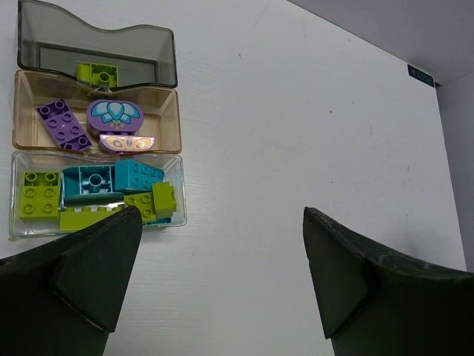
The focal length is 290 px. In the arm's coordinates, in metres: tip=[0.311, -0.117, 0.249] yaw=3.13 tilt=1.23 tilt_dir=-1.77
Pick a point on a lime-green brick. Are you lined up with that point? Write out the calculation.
Lime-green brick: pixel (142, 200)
Spot straight below the gripper: (134, 245)
Gap right in the image ≈ -0.005 m, ignoring height (the point only appears right of the landing spot because of the viewpoint)
Gap up in the image ≈ 0.045 m
Image right, in the arm's axes = (cos(yaw), sin(yaw)) = (cos(3.13), sin(3.13)) = (-1.000, 0.012)
Image up, in the arm's axes = (-sin(yaw), cos(yaw)) = (-0.012, -1.000)
Move = gap right × image right + gap up × image up = -0.005 × (-1.000, 0.012) + 0.045 × (-0.012, -1.000) = (0.004, -0.045) m
Target = tip + move = (0.311, -0.117) + (0.004, -0.045) = (0.315, -0.162) m
Length of the move = √(0.004² + (-0.045)²) = 0.045 m
Lined up (within 0.02 m)? 0.045 ≥ 0.02, so no
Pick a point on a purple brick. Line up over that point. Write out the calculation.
Purple brick: pixel (67, 131)
Spot straight below the gripper: (134, 245)
Gap right in the image ≈ -0.090 m
Gap up in the image ≈ 0.119 m
Image right, in the arm's axes = (cos(yaw), sin(yaw)) = (cos(3.13), sin(3.13)) = (-1.000, 0.012)
Image up, in the arm's axes = (-sin(yaw), cos(yaw)) = (-0.012, -1.000)
Move = gap right × image right + gap up × image up = -0.090 × (-1.000, 0.012) + 0.119 × (-0.012, -1.000) = (0.089, -0.120) m
Target = tip + move = (0.311, -0.117) + (0.089, -0.120) = (0.400, -0.237) m
Length of the move = √(0.089² + (-0.120)²) = 0.149 m
Lined up to begin with (within 0.02 m)? 0.149 ≥ 0.02, so no
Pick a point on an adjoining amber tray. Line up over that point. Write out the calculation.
Adjoining amber tray: pixel (37, 88)
Spot straight below the gripper: (134, 245)
Gap right in the image ≈ -0.126 m
Gap up in the image ≈ 0.158 m
Image right, in the arm's axes = (cos(yaw), sin(yaw)) = (cos(3.13), sin(3.13)) = (-1.000, 0.012)
Image up, in the arm's axes = (-sin(yaw), cos(yaw)) = (-0.012, -1.000)
Move = gap right × image right + gap up × image up = -0.126 × (-1.000, 0.012) + 0.158 × (-0.012, -1.000) = (0.124, -0.160) m
Target = tip + move = (0.311, -0.117) + (0.124, -0.160) = (0.435, -0.277) m
Length of the move = √(0.124² + (-0.160)²) = 0.202 m
Lined up to begin with (within 0.02 m)? 0.202 ≥ 0.02, so no
